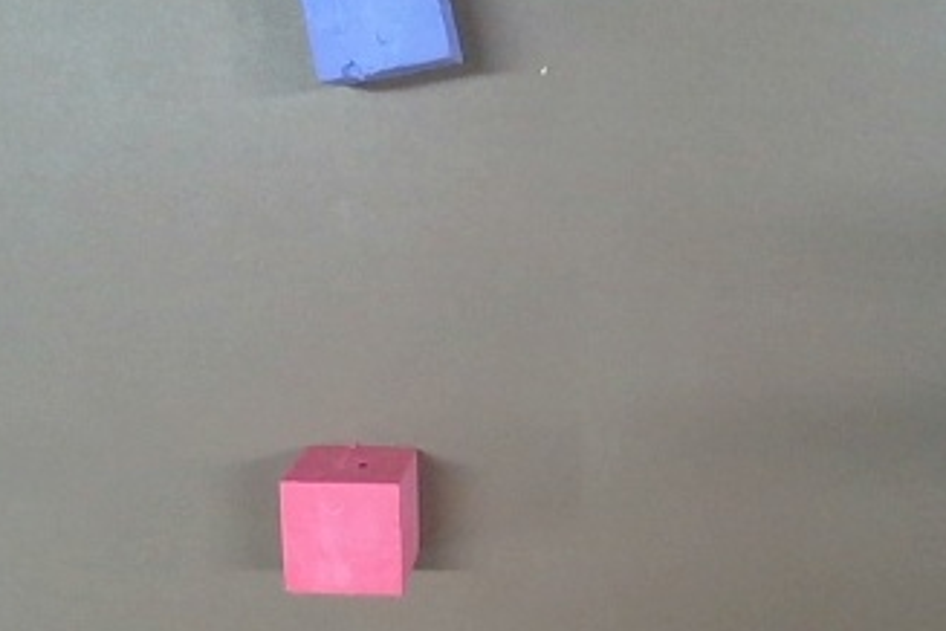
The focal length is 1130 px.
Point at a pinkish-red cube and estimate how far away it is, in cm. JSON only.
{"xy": [345, 493], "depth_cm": 55.0}
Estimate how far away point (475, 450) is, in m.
0.602
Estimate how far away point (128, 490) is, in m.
0.614
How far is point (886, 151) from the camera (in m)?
0.558
